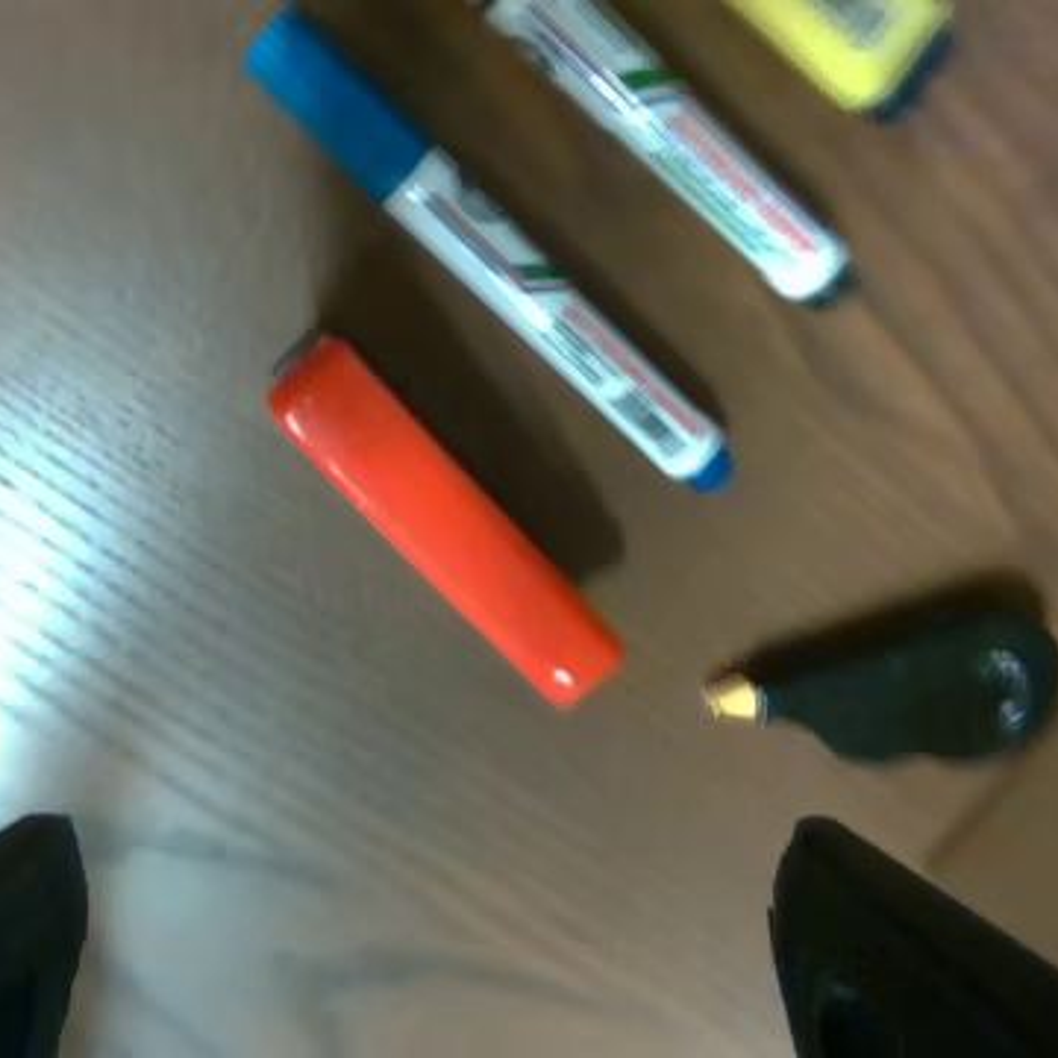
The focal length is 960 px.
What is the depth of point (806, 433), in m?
0.239
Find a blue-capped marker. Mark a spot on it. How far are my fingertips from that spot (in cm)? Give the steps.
Where the fingertips would meet: at (413, 868), depth ≈ 9.5 cm
Blue-capped marker: at (307, 74), depth ≈ 18.4 cm
Ahead = object depth − fingertip depth = 18.4 − 9.5 = 8.9 cm
Right of the fingertips ≈ -2.2 cm
Down from the fingertips ≈ -12.2 cm
Distance = √(ahead² + right² + down²) = √(8.9² + (-2.2)² + (-12.2)²) = 15.3 cm
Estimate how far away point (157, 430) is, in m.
0.214
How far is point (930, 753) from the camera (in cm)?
26.3
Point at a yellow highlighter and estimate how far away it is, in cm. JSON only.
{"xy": [868, 45], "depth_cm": 19.4}
